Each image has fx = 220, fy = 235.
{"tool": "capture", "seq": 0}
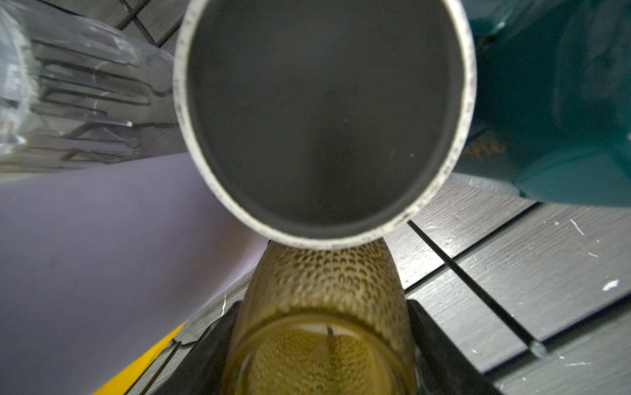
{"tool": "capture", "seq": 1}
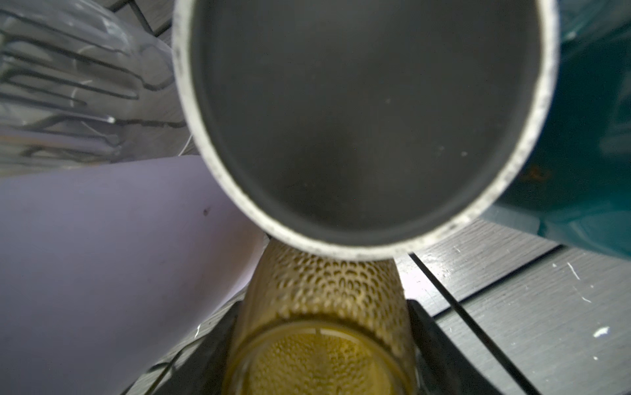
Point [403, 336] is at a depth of 65 mm.
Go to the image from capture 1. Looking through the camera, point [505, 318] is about 182 mm away.
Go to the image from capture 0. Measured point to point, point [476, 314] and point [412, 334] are 163 mm apart.
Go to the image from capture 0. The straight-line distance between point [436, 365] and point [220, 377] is 66 mm.
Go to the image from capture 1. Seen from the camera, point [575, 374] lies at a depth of 187 mm.
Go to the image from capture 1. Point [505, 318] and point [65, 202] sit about 274 mm from each other.
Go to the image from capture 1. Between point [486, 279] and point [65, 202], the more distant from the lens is point [486, 279].
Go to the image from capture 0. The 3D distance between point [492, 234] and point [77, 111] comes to 268 mm.
